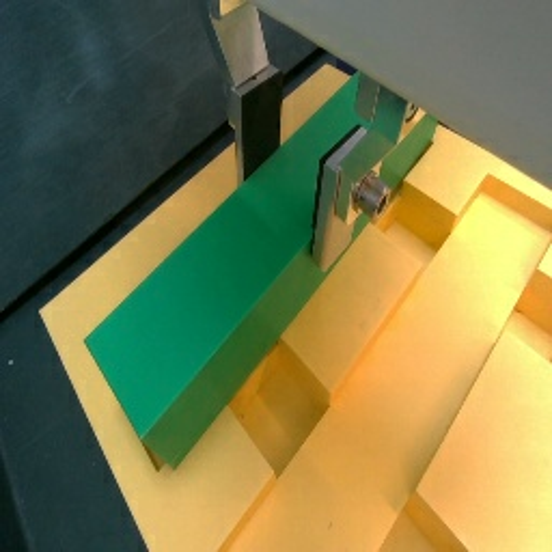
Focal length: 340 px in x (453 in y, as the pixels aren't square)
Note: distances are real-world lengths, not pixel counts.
### How far does the spot at (305, 492) sit from the spot at (175, 270)?
Roughly 8.2 centimetres.

### Work out how far the spot at (339, 531) is from the camera's viewpoint.
About 12.6 centimetres from the camera.

### Compute the depth of the spot at (175, 270) in camera coordinates.
The depth is 12.2 centimetres.

### distance from camera to the spot at (197, 486)?
Looks like 13.0 centimetres.

### closer one? the spot at (535, 255) / the spot at (525, 447)
The spot at (525, 447), by the look of it.

### Estimate the real-world distance between the spot at (339, 531) and the spot at (535, 255).
14.5 centimetres

### Find the depth of the spot at (305, 492).
Somewhere near 13.3 centimetres.

### Could you work out the distance between the spot at (264, 98) and the spot at (525, 447)?
Approximately 13.9 centimetres.

